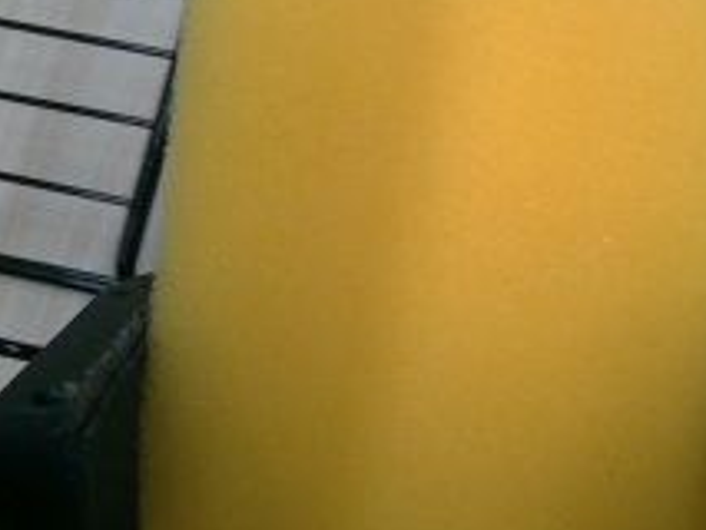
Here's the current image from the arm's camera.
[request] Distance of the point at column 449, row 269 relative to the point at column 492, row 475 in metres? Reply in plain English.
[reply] As the crow flies, the point at column 492, row 475 to the point at column 449, row 269 is 0.022 m.
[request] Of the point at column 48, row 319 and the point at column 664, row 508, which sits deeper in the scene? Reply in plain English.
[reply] As for the point at column 48, row 319 and the point at column 664, row 508, the farther away is the point at column 48, row 319.
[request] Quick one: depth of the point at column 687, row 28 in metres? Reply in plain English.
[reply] The camera sees the point at column 687, row 28 at a depth of 0.073 m.
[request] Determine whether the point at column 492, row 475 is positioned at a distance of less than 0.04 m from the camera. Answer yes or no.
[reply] no
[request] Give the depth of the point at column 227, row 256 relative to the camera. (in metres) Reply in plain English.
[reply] The camera is separated from the point at column 227, row 256 by 0.075 m.
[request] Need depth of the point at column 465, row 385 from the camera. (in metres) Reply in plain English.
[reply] The depth at the point at column 465, row 385 is 0.073 m.
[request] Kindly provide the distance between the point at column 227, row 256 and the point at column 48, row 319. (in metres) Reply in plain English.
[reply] The segment joining the point at column 227, row 256 and the point at column 48, row 319 has a length of 0.130 m.
